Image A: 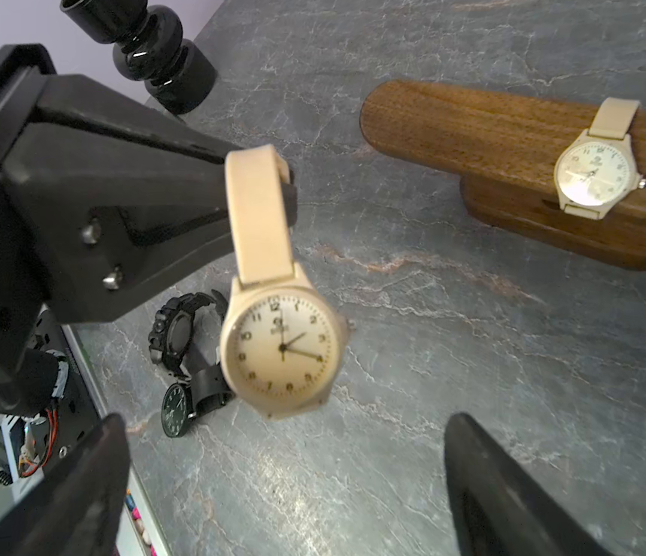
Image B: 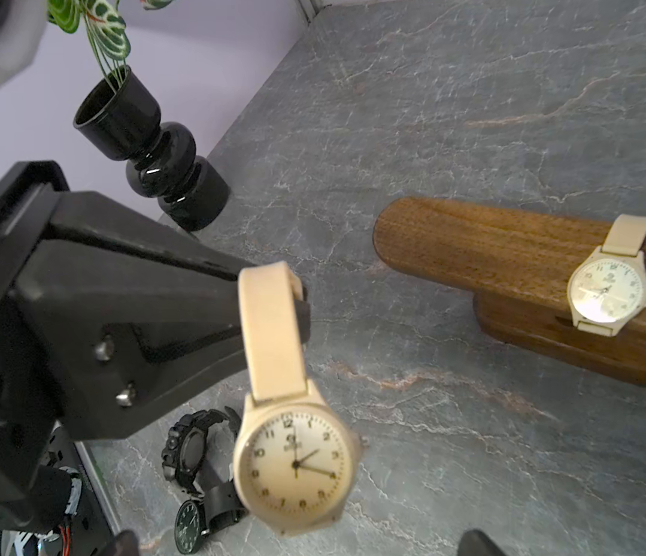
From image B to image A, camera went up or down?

down

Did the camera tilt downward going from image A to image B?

no

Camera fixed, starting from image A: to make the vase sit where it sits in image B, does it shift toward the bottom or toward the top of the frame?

toward the bottom

